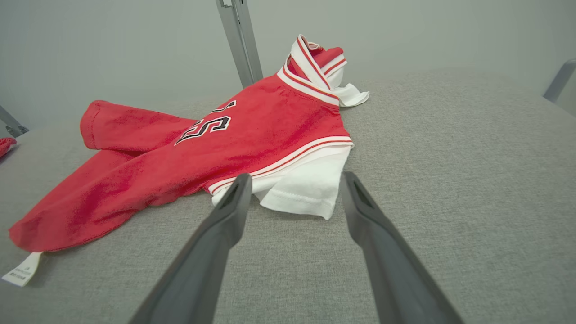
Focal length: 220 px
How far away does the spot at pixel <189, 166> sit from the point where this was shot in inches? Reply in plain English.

Maybe 9 inches.

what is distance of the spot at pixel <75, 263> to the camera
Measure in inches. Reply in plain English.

8 inches or so.

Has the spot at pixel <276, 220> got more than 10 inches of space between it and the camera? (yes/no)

No

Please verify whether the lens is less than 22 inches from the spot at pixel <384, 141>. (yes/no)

Yes

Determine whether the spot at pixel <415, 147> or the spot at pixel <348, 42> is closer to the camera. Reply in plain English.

The spot at pixel <415, 147>.

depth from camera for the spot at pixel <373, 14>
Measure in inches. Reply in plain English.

22 inches.

